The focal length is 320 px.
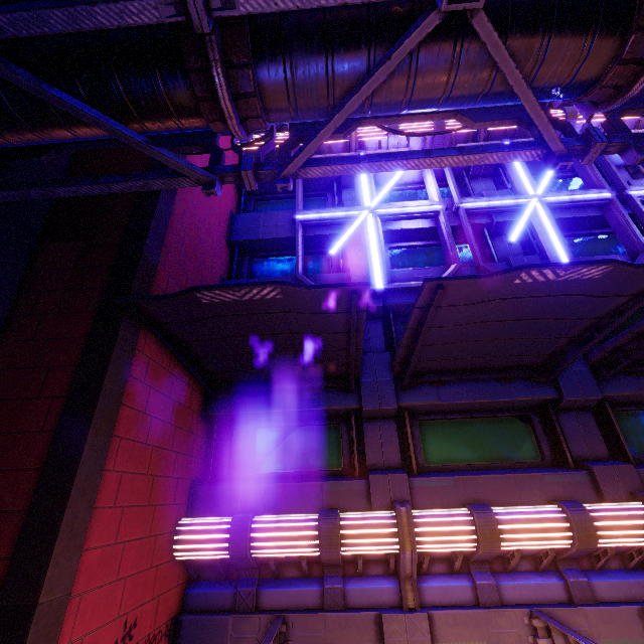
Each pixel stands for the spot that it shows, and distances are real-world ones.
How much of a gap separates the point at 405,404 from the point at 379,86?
22.2 ft

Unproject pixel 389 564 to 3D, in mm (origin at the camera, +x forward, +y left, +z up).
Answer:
(6699, -1413, -5035)

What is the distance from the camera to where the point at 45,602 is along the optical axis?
143 inches

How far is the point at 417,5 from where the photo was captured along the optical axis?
3518 mm

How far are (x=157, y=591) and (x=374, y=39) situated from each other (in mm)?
9308

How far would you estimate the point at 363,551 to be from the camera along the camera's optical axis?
21.5 ft

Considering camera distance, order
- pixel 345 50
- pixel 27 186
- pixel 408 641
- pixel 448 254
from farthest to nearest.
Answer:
pixel 448 254 → pixel 408 641 → pixel 27 186 → pixel 345 50

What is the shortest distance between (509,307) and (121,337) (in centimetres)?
668

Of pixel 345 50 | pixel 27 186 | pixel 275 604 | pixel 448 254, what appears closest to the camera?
pixel 345 50

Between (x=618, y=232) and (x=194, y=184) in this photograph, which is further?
(x=618, y=232)

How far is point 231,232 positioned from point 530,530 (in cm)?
1159

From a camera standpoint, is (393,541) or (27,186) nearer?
(27,186)

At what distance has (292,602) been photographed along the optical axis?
676cm

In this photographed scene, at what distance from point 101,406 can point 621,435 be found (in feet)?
35.9

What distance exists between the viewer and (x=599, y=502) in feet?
23.0

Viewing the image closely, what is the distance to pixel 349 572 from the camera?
23.2ft

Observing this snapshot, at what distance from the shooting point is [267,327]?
20.4 ft

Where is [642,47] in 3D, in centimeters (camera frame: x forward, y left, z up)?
(364, -363, 310)

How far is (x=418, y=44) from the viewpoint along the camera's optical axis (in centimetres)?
332

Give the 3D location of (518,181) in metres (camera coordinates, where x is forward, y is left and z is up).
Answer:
(11.18, -6.83, 4.87)

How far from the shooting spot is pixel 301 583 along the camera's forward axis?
6969mm

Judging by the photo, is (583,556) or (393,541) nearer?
(393,541)

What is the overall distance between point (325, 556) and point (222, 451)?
11.9 ft
